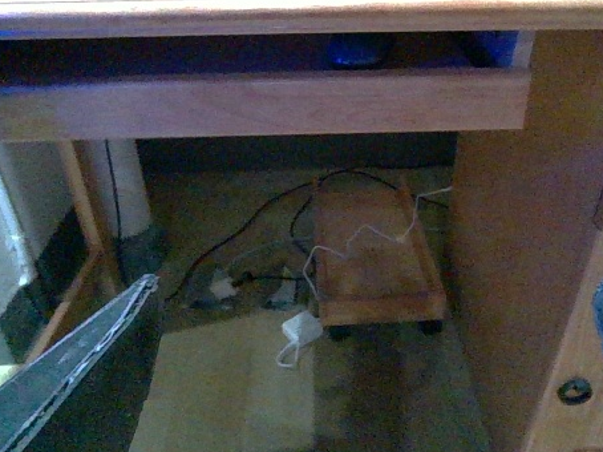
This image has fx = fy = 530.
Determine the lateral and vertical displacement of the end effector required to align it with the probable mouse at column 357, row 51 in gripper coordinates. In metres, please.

Go 0.01 m to the right and 0.05 m down.

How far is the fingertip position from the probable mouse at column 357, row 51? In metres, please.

I estimate 0.33 m.

